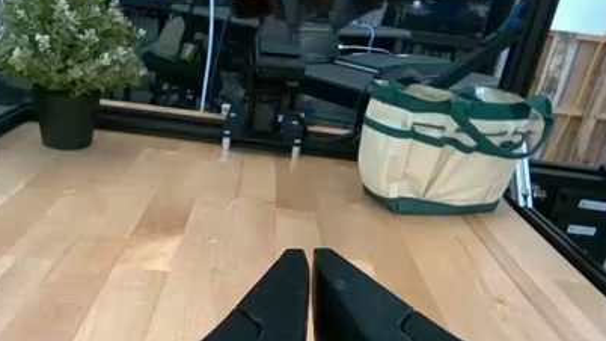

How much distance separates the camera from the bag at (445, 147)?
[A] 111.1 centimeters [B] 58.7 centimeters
[B]

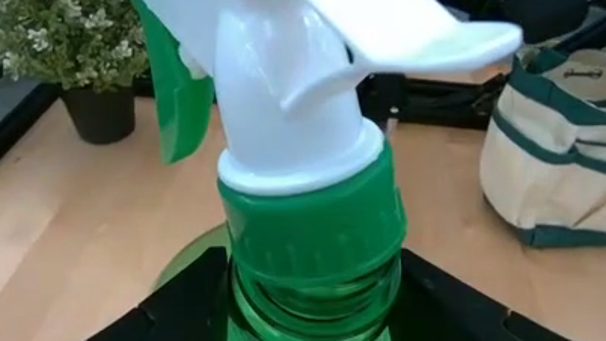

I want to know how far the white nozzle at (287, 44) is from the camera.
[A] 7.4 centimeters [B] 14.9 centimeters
[A]

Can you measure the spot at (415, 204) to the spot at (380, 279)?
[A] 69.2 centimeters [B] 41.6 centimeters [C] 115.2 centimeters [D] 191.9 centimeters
[B]

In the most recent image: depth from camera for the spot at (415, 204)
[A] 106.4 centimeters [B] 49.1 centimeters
[B]

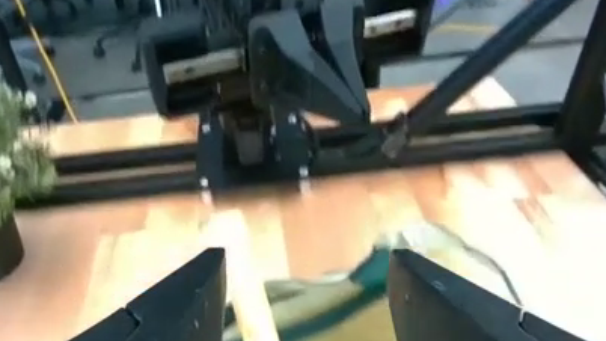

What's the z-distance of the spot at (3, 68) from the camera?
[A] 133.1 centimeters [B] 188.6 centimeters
[B]

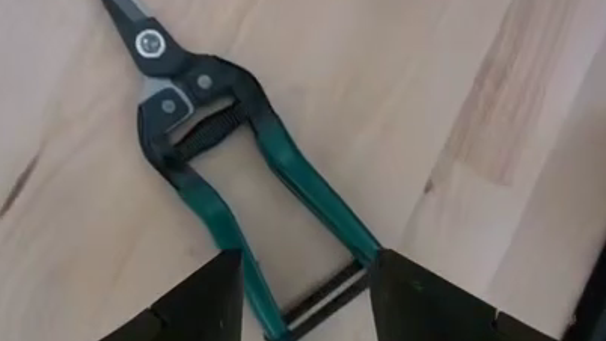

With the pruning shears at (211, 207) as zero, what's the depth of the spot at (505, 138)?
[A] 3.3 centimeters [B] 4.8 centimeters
[B]

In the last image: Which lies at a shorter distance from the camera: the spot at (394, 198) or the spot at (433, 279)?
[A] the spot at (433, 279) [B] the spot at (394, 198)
[A]

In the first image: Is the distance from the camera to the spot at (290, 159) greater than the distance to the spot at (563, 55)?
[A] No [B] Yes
[A]

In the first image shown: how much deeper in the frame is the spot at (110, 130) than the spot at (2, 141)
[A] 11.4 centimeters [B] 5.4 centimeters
[A]

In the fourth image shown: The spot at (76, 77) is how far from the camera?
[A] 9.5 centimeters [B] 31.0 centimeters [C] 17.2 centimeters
[C]

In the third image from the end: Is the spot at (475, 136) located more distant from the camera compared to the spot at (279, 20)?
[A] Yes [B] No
[A]

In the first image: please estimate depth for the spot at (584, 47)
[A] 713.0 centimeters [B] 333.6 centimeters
[B]

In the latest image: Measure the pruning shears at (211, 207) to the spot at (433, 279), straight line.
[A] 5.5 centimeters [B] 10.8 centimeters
[B]

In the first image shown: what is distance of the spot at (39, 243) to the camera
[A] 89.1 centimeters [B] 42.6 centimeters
[B]

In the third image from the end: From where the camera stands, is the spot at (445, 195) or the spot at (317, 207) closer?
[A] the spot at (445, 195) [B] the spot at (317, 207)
[B]

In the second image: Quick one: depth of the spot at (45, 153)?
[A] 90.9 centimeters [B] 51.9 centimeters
[B]

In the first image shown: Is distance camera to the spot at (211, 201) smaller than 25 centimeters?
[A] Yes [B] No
[B]

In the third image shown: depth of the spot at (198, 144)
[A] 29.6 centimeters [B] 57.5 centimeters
[B]

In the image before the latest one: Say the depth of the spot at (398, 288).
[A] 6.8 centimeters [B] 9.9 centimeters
[B]

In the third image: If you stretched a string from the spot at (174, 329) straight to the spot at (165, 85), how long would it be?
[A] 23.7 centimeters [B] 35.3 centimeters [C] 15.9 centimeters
[A]

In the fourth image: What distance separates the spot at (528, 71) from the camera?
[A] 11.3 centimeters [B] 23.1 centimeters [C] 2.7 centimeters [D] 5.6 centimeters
[B]

